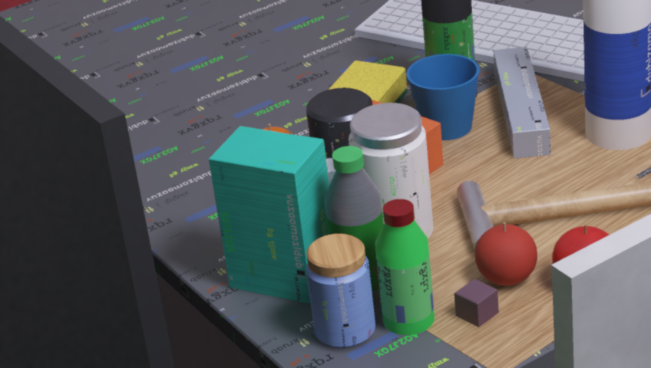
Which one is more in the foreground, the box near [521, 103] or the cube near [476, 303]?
Going with the cube.
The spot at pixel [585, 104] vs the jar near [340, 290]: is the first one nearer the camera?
No.
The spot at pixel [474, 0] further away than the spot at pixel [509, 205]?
Yes.
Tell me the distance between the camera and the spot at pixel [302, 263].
Roughly 1.64 m.
